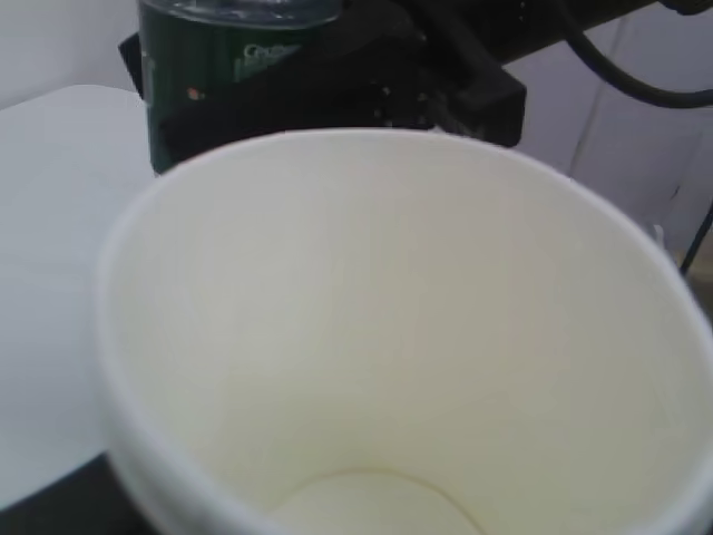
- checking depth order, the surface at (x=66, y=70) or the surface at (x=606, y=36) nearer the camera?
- the surface at (x=66, y=70)
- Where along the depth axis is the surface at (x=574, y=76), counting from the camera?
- 1.68 m
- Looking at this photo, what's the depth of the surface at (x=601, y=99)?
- 1.73 m
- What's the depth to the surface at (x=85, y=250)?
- 0.36 m
